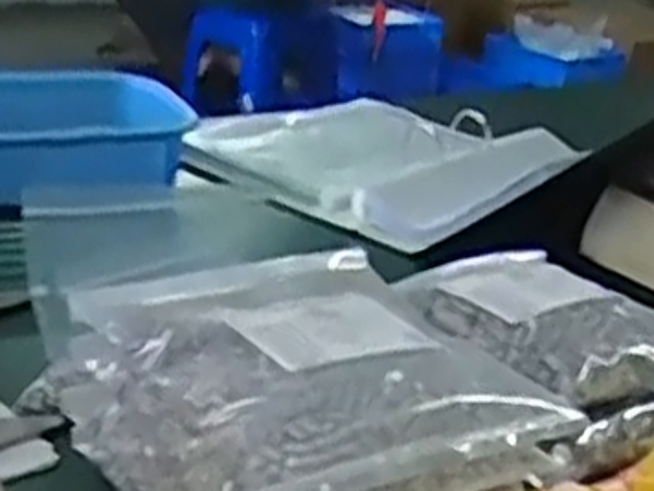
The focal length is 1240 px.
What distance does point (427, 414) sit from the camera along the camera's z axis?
60.0 cm

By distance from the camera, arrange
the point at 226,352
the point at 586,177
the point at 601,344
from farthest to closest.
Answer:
the point at 586,177 → the point at 601,344 → the point at 226,352

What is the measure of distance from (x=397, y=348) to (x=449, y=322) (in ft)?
0.30

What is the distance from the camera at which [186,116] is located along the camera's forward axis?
46.83 inches

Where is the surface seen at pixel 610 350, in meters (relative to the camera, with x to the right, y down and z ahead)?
(0.159, 0.058, 0.685)

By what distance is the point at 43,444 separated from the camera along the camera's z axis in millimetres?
739

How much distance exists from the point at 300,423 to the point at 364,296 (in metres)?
0.15

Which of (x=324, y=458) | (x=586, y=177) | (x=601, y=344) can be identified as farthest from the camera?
(x=586, y=177)

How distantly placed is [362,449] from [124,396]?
15.7 cm

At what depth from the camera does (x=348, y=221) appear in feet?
3.79

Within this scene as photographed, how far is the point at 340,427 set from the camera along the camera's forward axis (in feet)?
1.89

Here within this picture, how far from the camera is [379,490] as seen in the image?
597 millimetres

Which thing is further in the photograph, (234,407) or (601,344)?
(601,344)

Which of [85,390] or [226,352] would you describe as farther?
[85,390]

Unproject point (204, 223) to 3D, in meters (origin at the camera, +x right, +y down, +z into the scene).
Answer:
(-0.116, -0.021, 1.195)

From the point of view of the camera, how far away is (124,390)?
2.195 feet

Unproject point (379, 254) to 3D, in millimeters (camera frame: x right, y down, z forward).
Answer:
(47, 8, 1116)

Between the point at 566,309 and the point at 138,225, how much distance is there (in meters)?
0.57

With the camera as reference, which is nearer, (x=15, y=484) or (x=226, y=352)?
(x=226, y=352)

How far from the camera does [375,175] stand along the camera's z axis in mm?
1204

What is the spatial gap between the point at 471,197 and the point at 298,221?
0.17 metres

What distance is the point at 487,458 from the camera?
61.7 cm

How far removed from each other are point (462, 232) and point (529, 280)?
0.30 m
